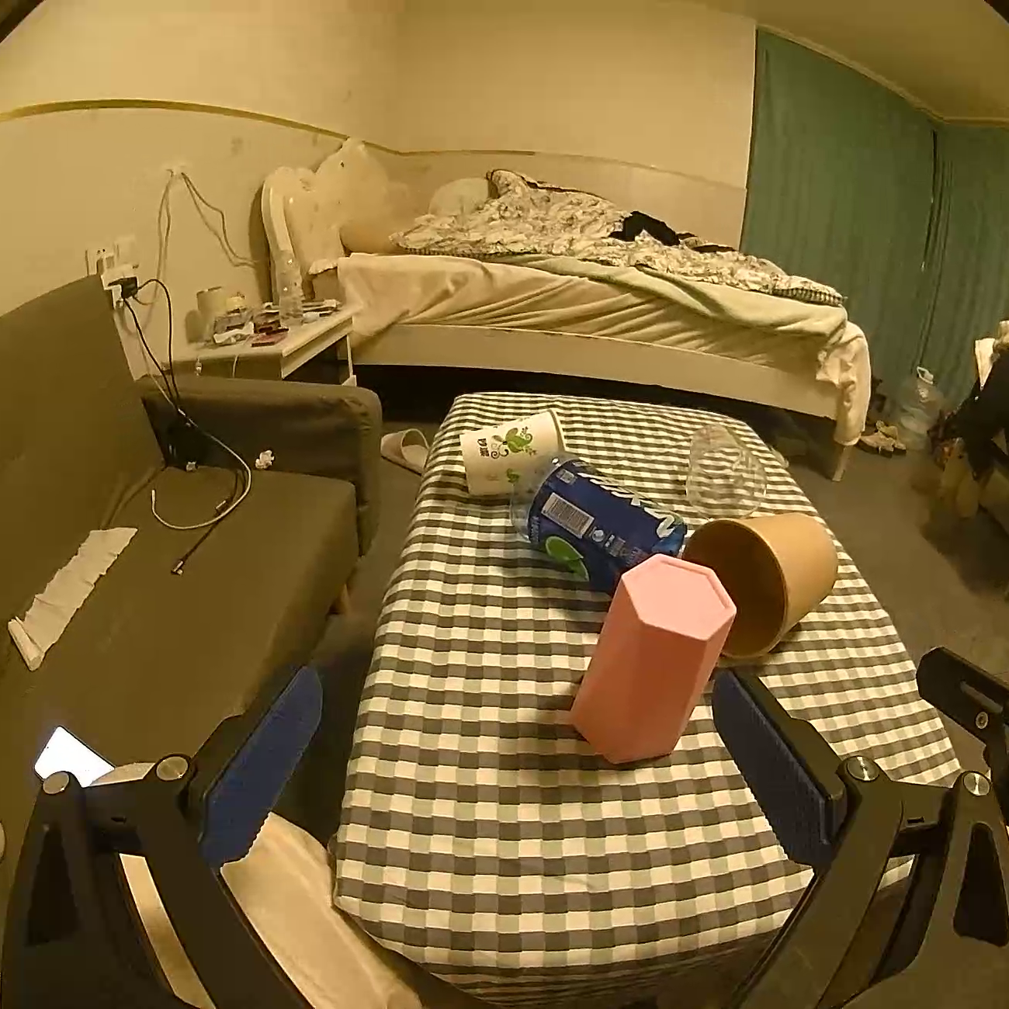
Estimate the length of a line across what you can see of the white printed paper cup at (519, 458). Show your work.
True size ≈ 8.1 cm
Edges: (465, 474), (564, 446)
Size in the image = √((564 - 465)² + (474 - 446)²) = 103 px
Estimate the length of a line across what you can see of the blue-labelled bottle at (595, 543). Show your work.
True size ≈ 6.7 cm
Edges: (576, 577), (626, 491)
Size in the image = √((626 - 576)² + (577 - 491)²) = 99 px
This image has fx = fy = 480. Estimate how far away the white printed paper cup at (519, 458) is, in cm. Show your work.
Depth = focal length · true size / size in the image = 480 · 8.1 / 103 = 37.7 cm
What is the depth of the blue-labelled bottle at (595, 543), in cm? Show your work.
Depth = focal length · true size / size in the image = 480 · 6.7 / 99 = 32.5 cm
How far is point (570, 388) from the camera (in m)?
1.62
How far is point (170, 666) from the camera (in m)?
0.46
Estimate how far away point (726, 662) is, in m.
0.28
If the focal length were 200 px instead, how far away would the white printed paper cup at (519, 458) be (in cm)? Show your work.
Depth = focal length · true size / size in the image = 200 · 8.1 / 103 = 15.7 cm
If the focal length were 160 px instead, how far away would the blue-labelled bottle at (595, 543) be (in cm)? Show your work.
Depth = focal length · true size / size in the image = 160 · 6.7 / 99 = 10.8 cm
